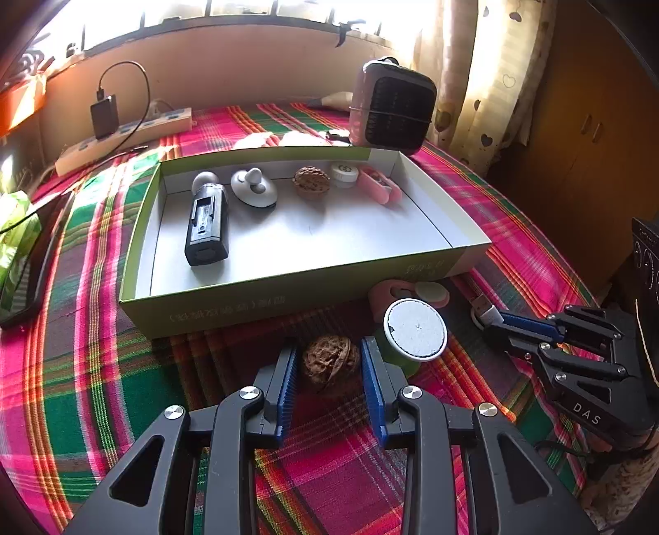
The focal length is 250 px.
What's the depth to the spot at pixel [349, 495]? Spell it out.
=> eight centimetres
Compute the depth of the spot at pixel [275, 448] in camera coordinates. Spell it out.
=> six centimetres
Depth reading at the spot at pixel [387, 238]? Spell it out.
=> twenty centimetres
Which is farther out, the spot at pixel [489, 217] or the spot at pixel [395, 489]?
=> the spot at pixel [489, 217]
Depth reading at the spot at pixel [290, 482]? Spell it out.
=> nine centimetres
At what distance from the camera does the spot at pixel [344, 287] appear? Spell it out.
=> fourteen centimetres
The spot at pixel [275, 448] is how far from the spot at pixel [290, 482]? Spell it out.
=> four centimetres
